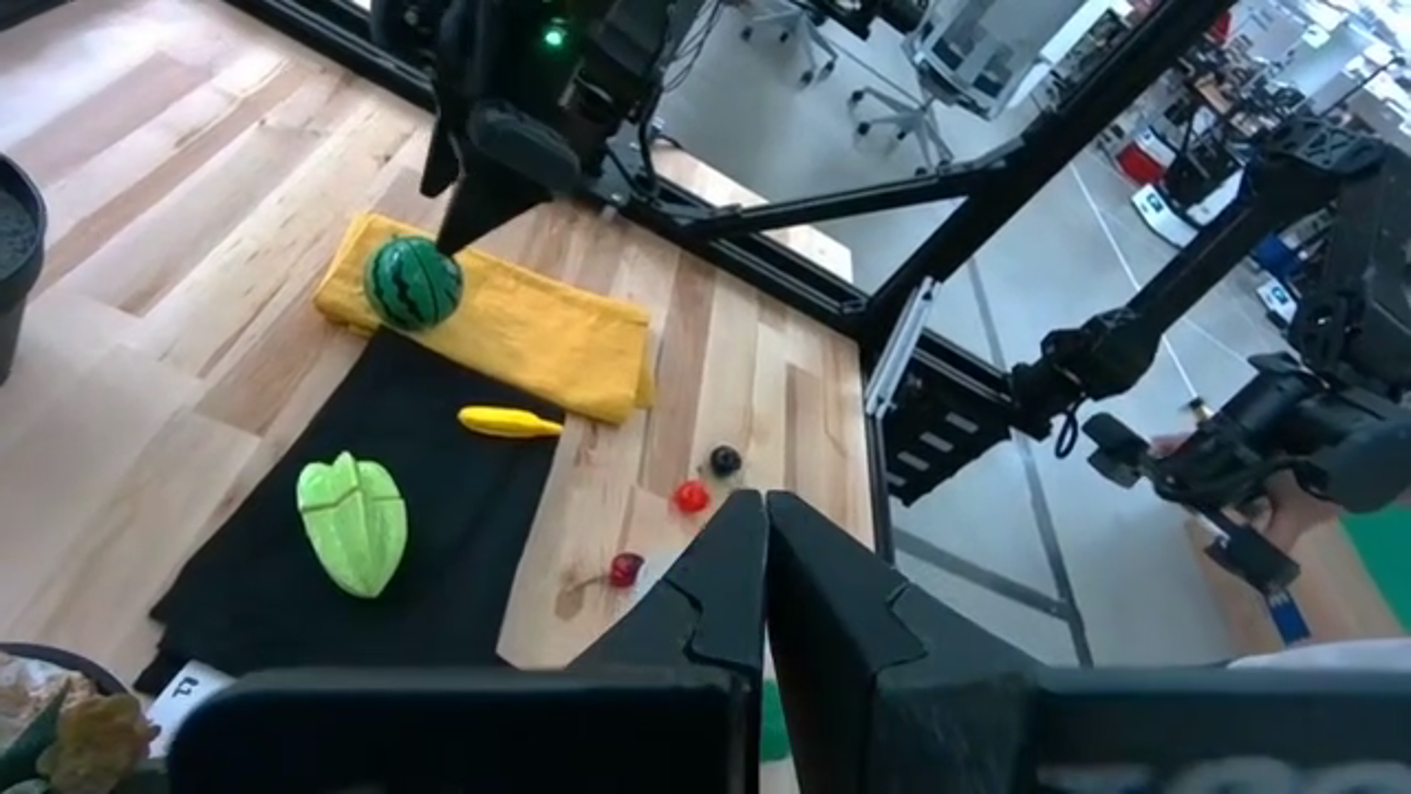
Input: If something struck the lime-green toy fruit at (349, 497) on its right as seen in the photo, would the lime-green toy fruit at (349, 497) move toward the middle or the edge of the frame?
Output: the edge
Input: If I poke the black cloth at (256, 614) on its left side, will it slide toward the centre of the photo?
Output: yes
